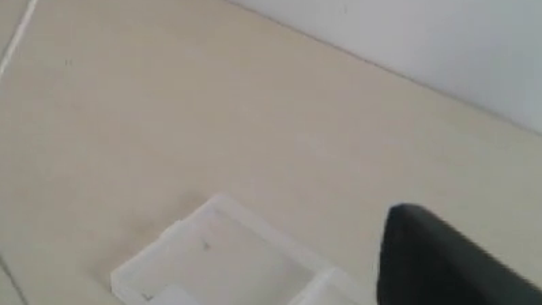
end effector to the case at 266,300 axial ... 9.4 inches
Up/down (gripper camera) from the gripper's centerline to the case at 266,300 ... down
the case at 266,300 L/R of the gripper ... right
